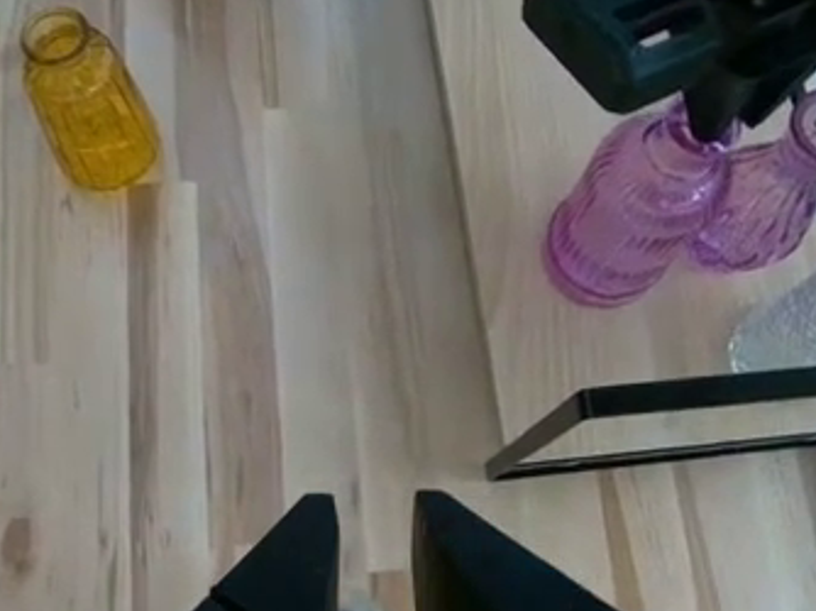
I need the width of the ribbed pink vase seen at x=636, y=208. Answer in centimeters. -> 5.8 cm.
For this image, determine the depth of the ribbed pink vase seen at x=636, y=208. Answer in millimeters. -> 355 mm.
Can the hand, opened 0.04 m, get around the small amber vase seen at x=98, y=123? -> No.
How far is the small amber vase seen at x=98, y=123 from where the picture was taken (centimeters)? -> 44.7 cm.
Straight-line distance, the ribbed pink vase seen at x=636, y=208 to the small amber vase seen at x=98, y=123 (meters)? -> 0.289 m.
